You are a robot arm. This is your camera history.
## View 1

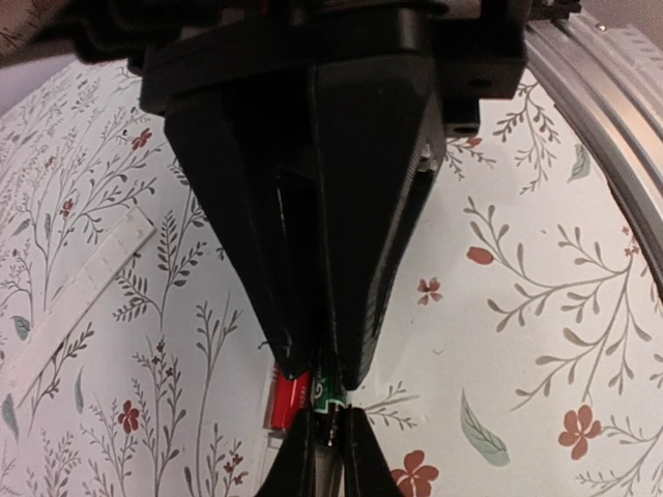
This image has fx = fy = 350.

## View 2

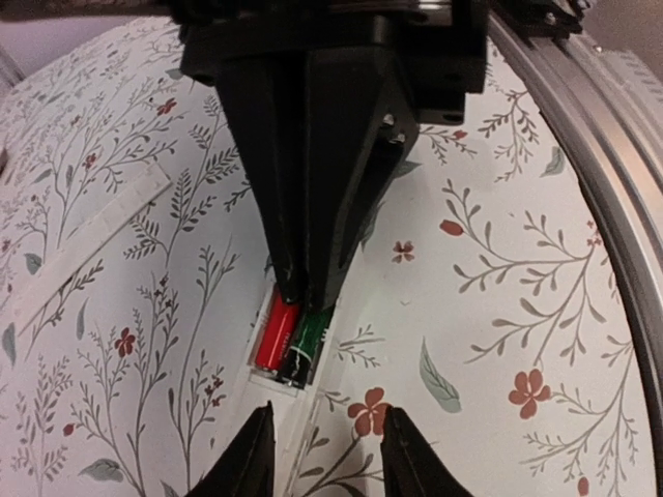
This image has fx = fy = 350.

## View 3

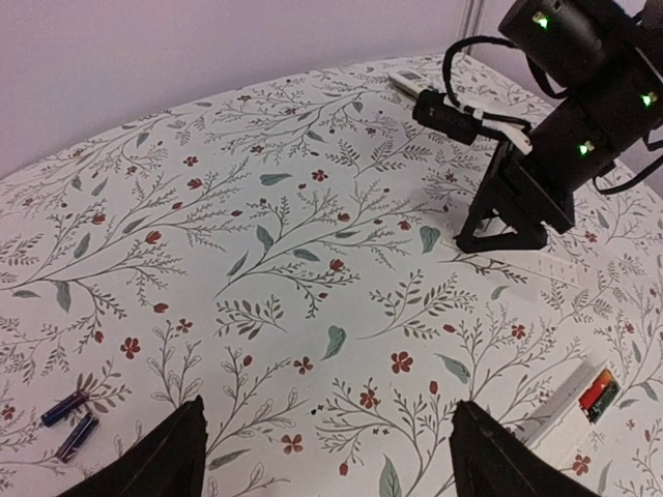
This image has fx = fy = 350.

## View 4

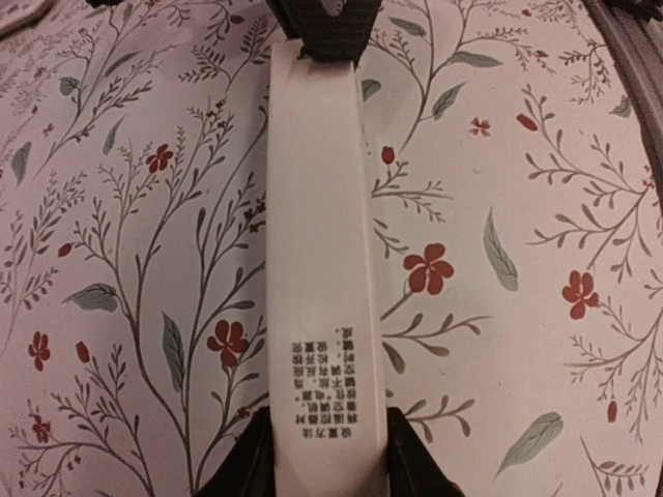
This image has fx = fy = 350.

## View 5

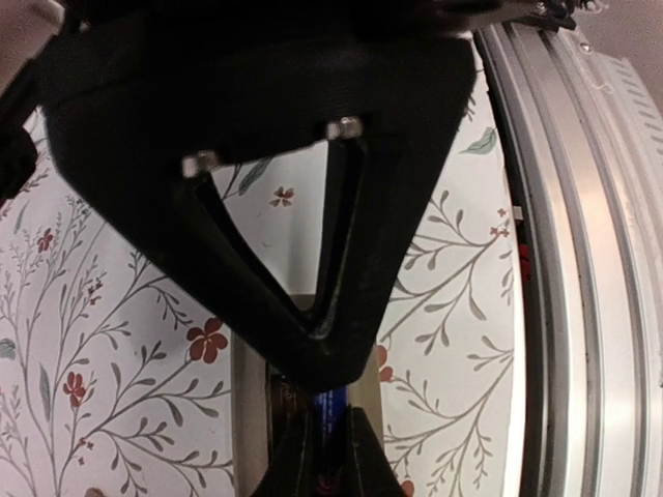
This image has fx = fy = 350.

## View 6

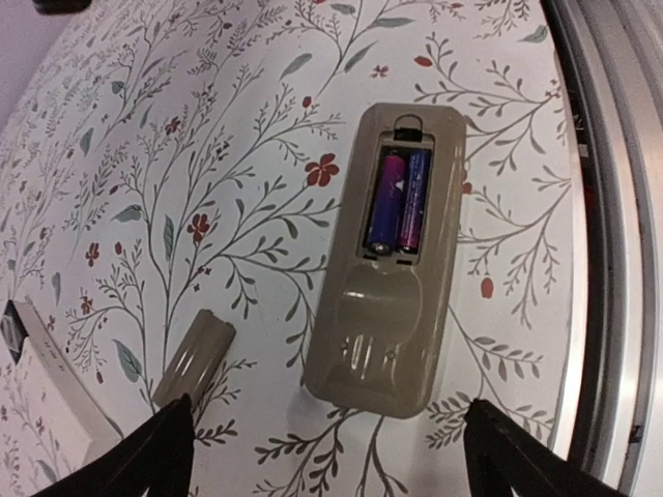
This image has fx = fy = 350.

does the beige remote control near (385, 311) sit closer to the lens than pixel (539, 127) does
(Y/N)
Y
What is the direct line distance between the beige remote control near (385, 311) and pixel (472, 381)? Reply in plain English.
In the real scene, the beige remote control near (385, 311) and pixel (472, 381) are separated by 0.047 m, point to point.
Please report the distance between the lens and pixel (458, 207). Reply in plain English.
The range from the camera to pixel (458, 207) is 0.132 m.
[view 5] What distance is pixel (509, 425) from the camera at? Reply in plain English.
Looking through the camera, pixel (509, 425) is about 0.109 m away.
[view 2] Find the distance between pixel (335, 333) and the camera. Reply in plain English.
Pixel (335, 333) sits 0.141 m from the camera.
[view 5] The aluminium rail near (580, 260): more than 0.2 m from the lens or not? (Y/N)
N
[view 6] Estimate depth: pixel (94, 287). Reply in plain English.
Seen from the camera, pixel (94, 287) lies at a depth of 0.197 m.
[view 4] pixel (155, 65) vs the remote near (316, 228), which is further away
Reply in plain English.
Looking at pixel (155, 65) and the remote near (316, 228), the one further back is pixel (155, 65).
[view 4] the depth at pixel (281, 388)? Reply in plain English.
Relative to the camera, pixel (281, 388) sits at a depth of 0.082 m.
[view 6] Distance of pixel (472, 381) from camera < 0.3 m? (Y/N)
Y
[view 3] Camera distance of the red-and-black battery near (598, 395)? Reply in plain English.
The camera depth at the red-and-black battery near (598, 395) is 0.195 m.
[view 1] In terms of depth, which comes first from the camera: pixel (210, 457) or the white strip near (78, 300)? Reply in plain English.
From the camera's viewpoint, the closer of pixel (210, 457) and the white strip near (78, 300) is pixel (210, 457).
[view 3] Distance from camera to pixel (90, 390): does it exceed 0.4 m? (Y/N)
N
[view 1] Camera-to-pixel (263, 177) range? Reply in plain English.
Along the camera's viewing axis, pixel (263, 177) is 0.077 m out.
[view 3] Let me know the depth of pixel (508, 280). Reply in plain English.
In camera coordinates, pixel (508, 280) has a depth of 0.284 m.
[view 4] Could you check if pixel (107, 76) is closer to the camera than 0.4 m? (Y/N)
Y
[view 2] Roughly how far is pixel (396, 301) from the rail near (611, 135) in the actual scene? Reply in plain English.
The segment joining pixel (396, 301) and the rail near (611, 135) has a length of 0.175 m.
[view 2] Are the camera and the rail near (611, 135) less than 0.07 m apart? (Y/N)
N
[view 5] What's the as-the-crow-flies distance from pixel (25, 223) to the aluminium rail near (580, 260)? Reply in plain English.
The distance from pixel (25, 223) to the aluminium rail near (580, 260) is 0.306 m.
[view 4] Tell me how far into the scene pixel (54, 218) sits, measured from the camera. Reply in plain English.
Relative to the camera, pixel (54, 218) sits at a depth of 0.139 m.
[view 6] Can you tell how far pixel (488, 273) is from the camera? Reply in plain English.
The camera sees pixel (488, 273) at a depth of 0.135 m.
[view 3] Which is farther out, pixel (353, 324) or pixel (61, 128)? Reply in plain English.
Out of pixel (353, 324) and pixel (61, 128), the one further from the camera is pixel (61, 128).
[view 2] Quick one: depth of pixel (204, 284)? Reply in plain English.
Relative to the camera, pixel (204, 284) sits at a depth of 0.161 m.
